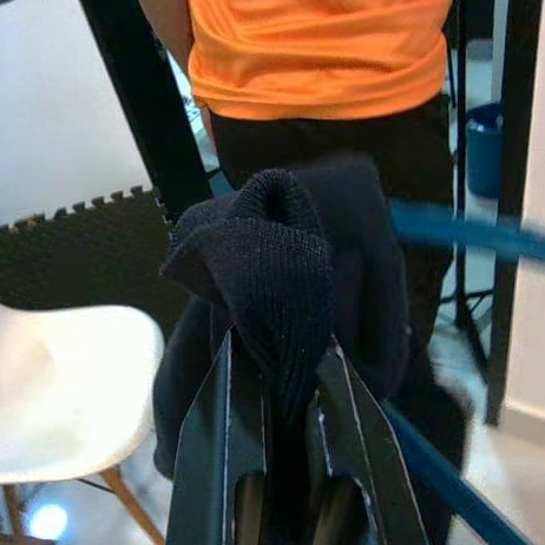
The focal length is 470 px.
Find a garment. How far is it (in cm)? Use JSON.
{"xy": [286, 48], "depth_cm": 58.7}
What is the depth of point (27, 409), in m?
0.812
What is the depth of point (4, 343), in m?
0.902
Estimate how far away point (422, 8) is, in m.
0.555
